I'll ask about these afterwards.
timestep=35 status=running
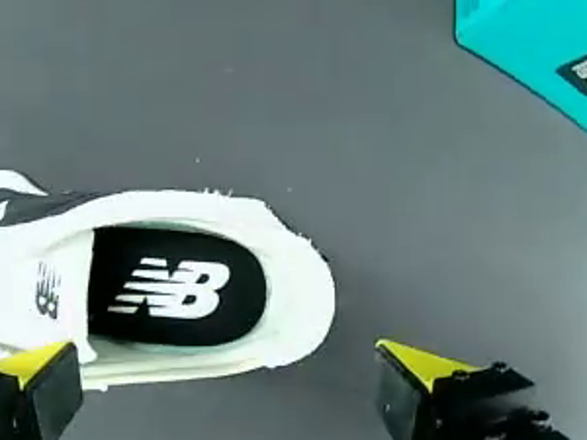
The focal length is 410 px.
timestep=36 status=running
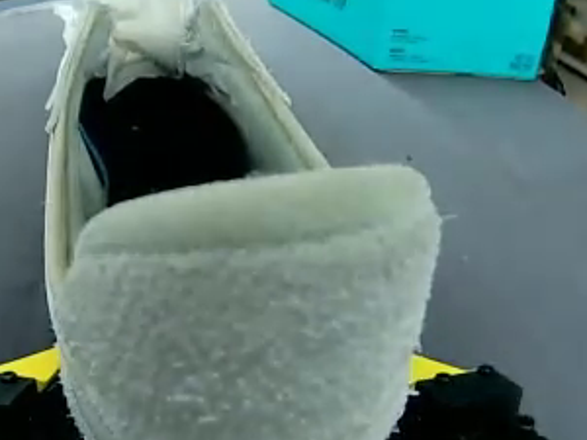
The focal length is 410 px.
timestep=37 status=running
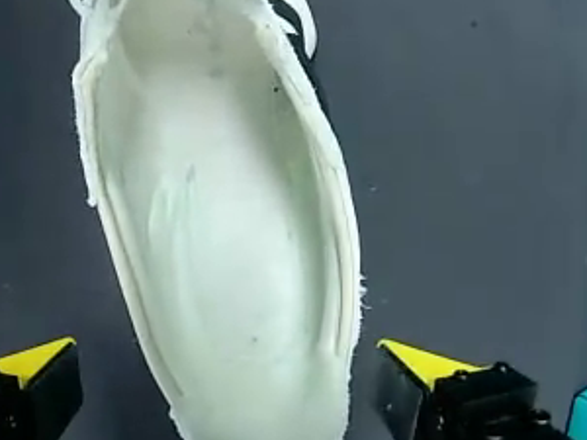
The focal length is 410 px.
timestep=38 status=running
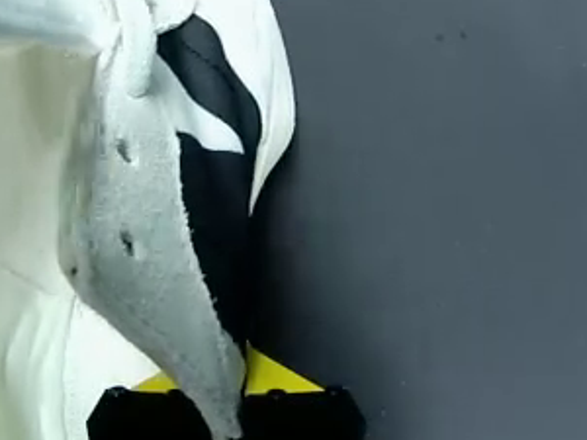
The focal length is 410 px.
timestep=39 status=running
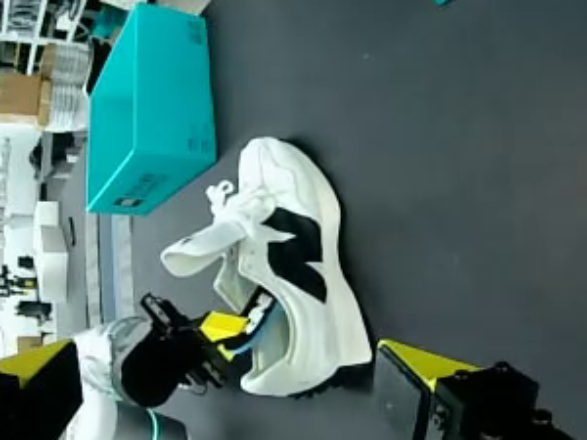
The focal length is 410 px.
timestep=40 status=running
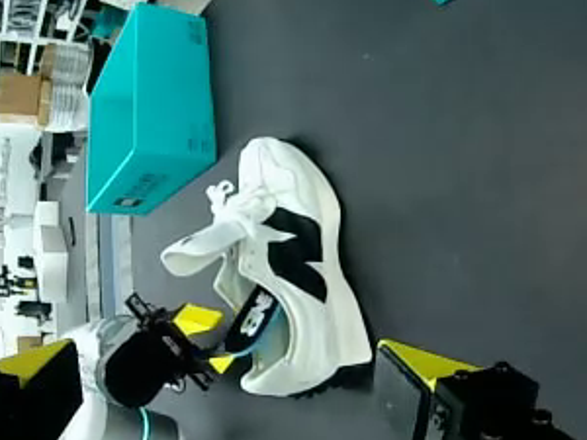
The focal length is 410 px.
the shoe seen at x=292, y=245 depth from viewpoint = 0.40 m.
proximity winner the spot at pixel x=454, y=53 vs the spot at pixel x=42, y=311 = The spot at pixel x=454, y=53.
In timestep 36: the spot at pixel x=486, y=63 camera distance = 0.46 m.
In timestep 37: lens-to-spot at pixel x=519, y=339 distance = 0.23 m.
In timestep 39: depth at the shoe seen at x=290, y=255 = 0.40 m.
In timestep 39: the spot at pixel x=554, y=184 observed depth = 0.26 m.
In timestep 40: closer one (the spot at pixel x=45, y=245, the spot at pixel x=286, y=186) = The spot at pixel x=286, y=186.
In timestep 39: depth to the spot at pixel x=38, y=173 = 3.97 m.
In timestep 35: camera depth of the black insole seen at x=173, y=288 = 0.20 m.
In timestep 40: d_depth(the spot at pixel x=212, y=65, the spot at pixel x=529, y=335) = 0.40 m.
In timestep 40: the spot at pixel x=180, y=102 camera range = 0.62 m.
